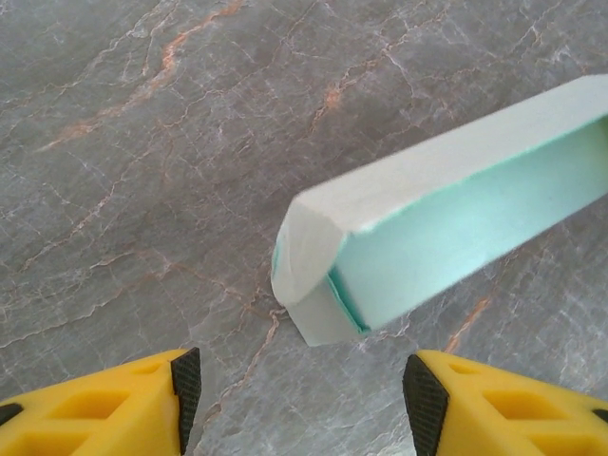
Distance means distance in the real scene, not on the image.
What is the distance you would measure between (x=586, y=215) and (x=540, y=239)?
4.6 cm

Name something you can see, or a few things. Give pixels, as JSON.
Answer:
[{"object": "paper box", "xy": [446, 218]}]

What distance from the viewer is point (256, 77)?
25.4 cm

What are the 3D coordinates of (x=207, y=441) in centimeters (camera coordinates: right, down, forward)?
(-4.7, 10.8, 18.9)

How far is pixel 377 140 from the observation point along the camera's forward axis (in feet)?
0.84

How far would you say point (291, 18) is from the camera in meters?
0.27

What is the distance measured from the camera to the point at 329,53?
0.27 m

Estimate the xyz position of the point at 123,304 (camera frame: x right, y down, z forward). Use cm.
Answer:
(-9.5, 4.1, 20.1)

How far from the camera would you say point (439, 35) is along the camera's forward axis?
293 mm

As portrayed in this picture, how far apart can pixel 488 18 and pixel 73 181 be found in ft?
1.10

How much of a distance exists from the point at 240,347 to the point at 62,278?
0.10 meters

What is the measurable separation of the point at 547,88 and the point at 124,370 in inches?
13.75

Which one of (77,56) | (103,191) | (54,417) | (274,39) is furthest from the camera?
(274,39)

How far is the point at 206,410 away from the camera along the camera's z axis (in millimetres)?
193

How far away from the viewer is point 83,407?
70mm

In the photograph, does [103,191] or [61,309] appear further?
[103,191]

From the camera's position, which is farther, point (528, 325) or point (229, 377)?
point (528, 325)

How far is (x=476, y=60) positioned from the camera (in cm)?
29.1
